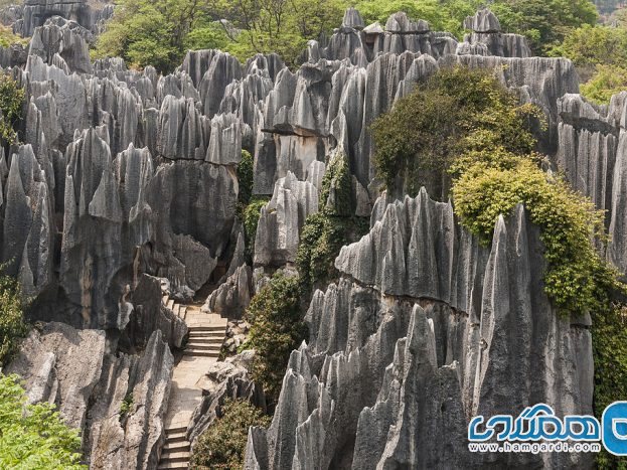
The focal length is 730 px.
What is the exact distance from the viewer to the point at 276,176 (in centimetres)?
3005

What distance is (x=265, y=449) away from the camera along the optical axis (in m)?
16.6

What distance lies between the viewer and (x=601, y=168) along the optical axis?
59.6 feet

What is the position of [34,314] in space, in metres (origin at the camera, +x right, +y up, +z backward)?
(-8.41, -2.40, -22.14)

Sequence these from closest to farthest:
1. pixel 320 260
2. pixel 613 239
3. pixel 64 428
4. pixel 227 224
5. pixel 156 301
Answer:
pixel 64 428, pixel 613 239, pixel 320 260, pixel 156 301, pixel 227 224

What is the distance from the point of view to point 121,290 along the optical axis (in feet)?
77.3

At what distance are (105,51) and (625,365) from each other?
4439 centimetres

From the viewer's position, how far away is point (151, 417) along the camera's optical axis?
20.7 metres

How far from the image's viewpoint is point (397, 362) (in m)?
15.2

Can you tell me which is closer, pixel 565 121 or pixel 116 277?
pixel 565 121

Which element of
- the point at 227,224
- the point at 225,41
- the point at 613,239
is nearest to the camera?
the point at 613,239

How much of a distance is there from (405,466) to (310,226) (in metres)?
9.58

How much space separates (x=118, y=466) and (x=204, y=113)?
862 inches

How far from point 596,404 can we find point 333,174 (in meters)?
10.6

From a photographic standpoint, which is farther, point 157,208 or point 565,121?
point 157,208

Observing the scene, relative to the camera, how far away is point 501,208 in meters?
15.5

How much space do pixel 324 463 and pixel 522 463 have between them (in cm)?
431

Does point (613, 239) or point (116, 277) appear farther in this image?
point (116, 277)

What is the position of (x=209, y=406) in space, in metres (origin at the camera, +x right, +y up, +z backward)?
(-2.91, -4.80, -20.56)

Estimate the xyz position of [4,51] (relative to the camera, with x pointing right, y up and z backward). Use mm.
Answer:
(-15393, 9126, -36577)

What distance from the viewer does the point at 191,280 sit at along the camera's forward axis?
30.1 meters

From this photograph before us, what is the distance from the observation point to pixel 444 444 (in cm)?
1492

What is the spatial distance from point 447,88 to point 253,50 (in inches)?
1152
